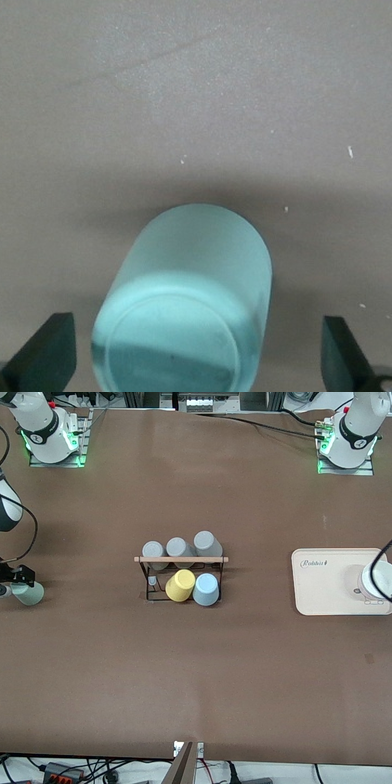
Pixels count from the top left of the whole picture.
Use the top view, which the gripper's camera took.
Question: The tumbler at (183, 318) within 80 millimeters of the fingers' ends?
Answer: yes

